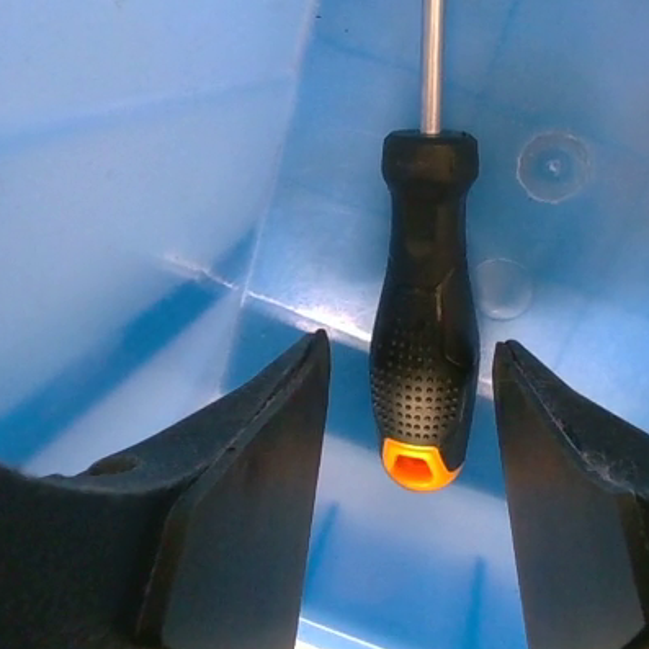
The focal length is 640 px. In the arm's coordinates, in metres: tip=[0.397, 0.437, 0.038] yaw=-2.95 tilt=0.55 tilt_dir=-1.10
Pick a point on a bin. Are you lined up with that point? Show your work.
Bin: pixel (103, 125)
Going straight down, the gripper lands at: (409, 351)
Offset right in the picture: about -0.032 m
Offset up in the picture: about 0.057 m
Picture right, in the arm's axes = (cos(yaw), sin(yaw)) = (cos(-2.95), sin(-2.95)) = (-0.982, -0.190)
Picture up, in the arm's axes = (-sin(yaw), cos(yaw)) = (0.190, -0.982)
Move = offset right * picture right + offset up * picture up = -0.032 * (-0.982, -0.190) + 0.057 * (0.190, -0.982) = (0.042, -0.050) m
Target = tip + move = (0.397, 0.437) + (0.042, -0.050) = (0.439, 0.387) m
Length of the move = sqrt(0.042^2 + (-0.050)^2) = 0.065 m
Lined up (within 0.02 m)? 0.065 >= 0.02, so no
